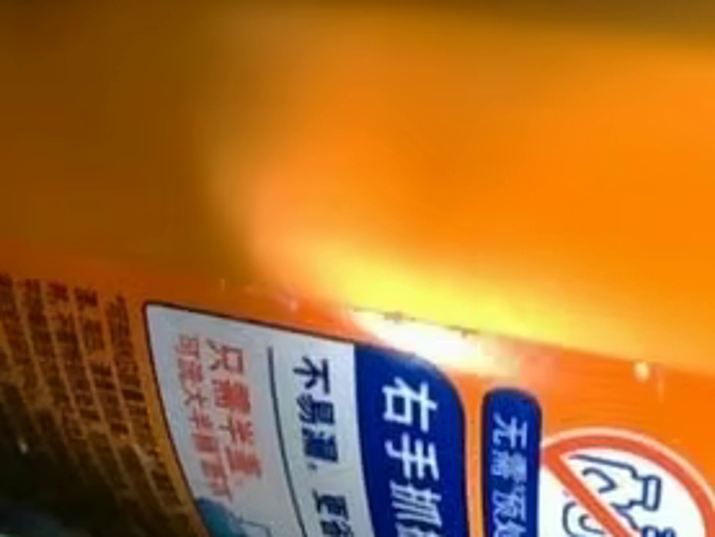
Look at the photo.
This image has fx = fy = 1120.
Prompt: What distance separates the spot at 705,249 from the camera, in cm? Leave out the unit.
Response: 8.1

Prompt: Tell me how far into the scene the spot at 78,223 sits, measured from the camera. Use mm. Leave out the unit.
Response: 107

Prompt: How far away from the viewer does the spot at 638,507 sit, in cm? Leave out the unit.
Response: 9.0

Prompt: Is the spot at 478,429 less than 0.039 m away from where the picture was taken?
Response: No

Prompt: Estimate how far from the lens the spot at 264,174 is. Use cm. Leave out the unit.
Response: 9.8

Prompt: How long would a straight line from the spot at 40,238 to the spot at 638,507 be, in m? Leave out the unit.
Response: 0.059

